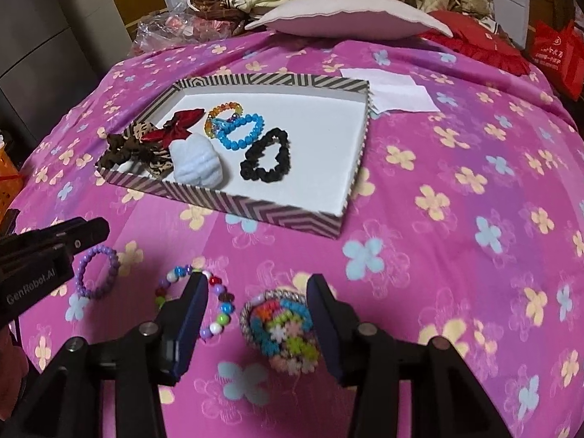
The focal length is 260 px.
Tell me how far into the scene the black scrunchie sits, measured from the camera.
26.8 centimeters.
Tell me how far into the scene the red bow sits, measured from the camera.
35.7 centimeters.
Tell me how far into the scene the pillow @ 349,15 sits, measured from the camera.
36.6 centimeters.
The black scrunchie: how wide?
4.9 centimeters.
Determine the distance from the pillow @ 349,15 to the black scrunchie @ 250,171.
40.0 centimeters.
